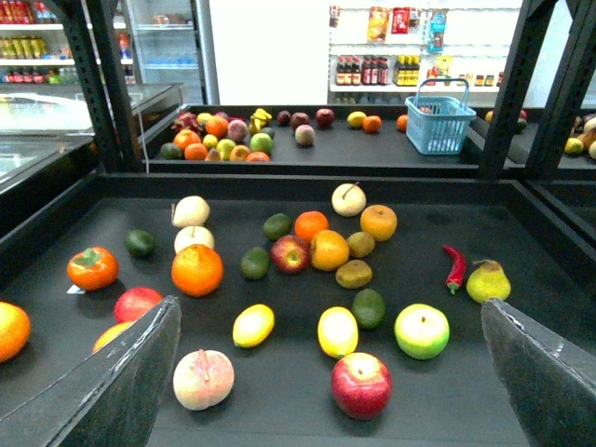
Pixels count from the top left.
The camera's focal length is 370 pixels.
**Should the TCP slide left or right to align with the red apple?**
Right

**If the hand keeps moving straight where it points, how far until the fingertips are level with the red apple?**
0.242 metres

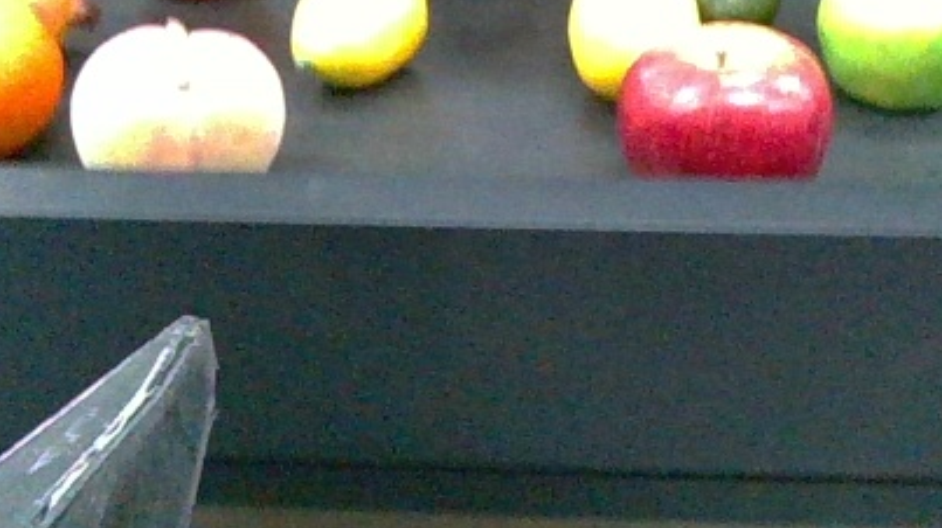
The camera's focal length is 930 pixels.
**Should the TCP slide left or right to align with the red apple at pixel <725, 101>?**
Right

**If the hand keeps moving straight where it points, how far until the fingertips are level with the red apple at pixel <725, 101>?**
0.235 metres

